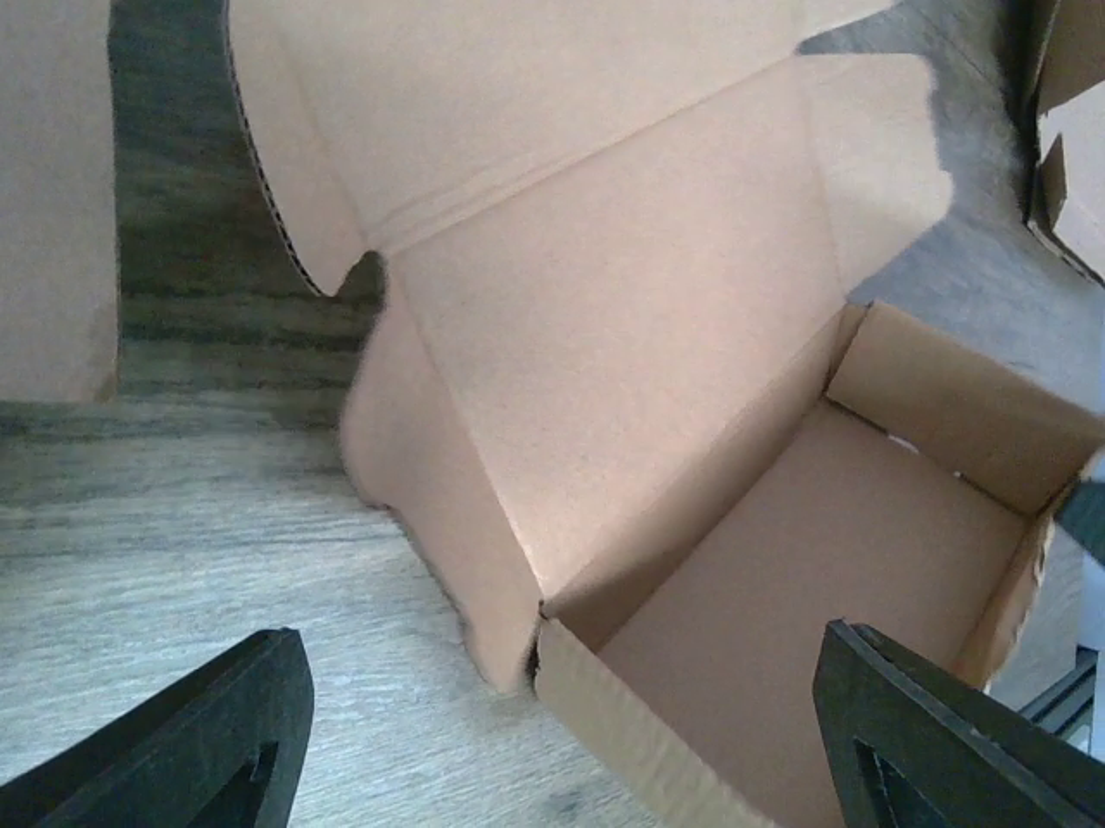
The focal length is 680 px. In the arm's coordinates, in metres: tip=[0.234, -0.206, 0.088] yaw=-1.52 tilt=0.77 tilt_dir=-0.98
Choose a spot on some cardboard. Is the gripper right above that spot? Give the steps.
Cardboard: pixel (59, 285)
Where the gripper would land: (336, 551)
Gap right in the image ≈ -0.052 m
Gap up in the image ≈ 0.054 m
Image right, in the arm's axes = (cos(yaw), sin(yaw)) = (cos(-1.52), sin(-1.52)) = (0.051, -0.999)
Image up, in the arm's axes = (-sin(yaw), cos(yaw)) = (0.999, 0.051)
Move = gap right × image right + gap up × image up = -0.052 × (0.051, -0.999) + 0.054 × (0.999, 0.051) = (0.051, 0.055) m
Target = tip + move = (0.234, -0.206) + (0.051, 0.055) = (0.285, -0.151) m
Distance to move = √(0.051² + 0.055²) = 0.075 m
Lined up (within 0.02 m)? 0.075 ≥ 0.02, so no
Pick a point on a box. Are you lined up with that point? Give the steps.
Box: pixel (658, 457)
Where the gripper would land: (336, 551)
Gap right in the image ≈ 0.087 m
Gap up in the image ≈ 0.017 m
Image right, in the arm's axes = (cos(yaw), sin(yaw)) = (cos(-1.52), sin(-1.52)) = (0.051, -0.999)
Image up, in the arm's axes = (-sin(yaw), cos(yaw)) = (0.999, 0.051)
Move = gap right × image right + gap up × image up = 0.087 × (0.051, -0.999) + 0.017 × (0.999, 0.051) = (0.021, -0.086) m
Target = tip + move = (0.234, -0.206) + (0.021, -0.086) = (0.255, -0.292) m
Distance to move = √(0.021² + (-0.086)²) = 0.089 m
Lined up (within 0.02 m)? 0.089 ≥ 0.02, so no
